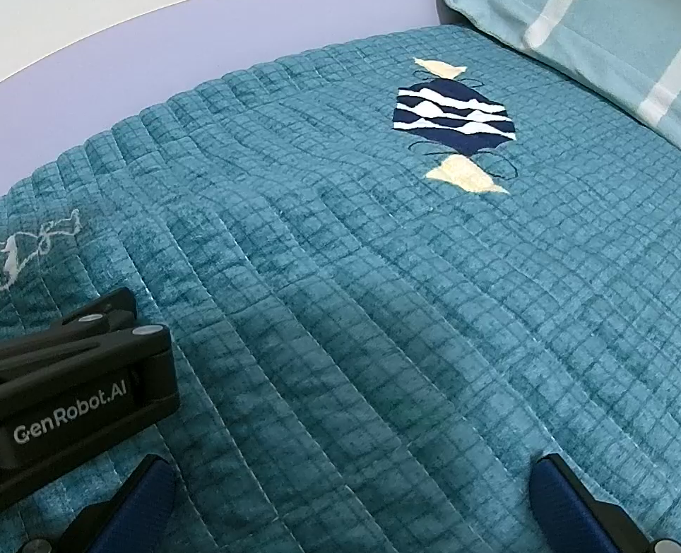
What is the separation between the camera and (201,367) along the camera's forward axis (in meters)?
0.116

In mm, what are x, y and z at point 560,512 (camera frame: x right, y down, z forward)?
(50, 51, 78)

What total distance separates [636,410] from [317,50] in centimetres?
24.8

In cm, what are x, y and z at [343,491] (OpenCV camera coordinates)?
(0.1, 5.1, 9.4)

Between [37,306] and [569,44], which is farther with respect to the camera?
[569,44]

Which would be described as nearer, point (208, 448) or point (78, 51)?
point (208, 448)

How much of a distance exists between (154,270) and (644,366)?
6.44 inches

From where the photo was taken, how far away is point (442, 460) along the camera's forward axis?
0.098 m

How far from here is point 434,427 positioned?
0.104 meters

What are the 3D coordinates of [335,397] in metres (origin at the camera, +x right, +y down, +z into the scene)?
(-0.001, 0.031, 0.110)

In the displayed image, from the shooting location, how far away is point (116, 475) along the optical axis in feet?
0.314

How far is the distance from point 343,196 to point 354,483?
0.101m

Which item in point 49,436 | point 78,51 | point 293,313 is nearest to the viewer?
point 49,436

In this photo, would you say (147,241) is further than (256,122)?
No

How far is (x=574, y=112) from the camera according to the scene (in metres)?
0.223

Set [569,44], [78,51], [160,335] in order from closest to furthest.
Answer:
1. [160,335]
2. [78,51]
3. [569,44]

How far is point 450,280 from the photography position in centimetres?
13.4

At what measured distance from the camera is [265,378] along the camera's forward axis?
0.114 m

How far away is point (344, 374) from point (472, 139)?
13.6cm

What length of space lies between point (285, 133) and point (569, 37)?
22.4 cm

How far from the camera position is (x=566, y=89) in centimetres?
24.9

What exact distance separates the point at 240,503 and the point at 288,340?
0.155ft

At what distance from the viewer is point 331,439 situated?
0.103m
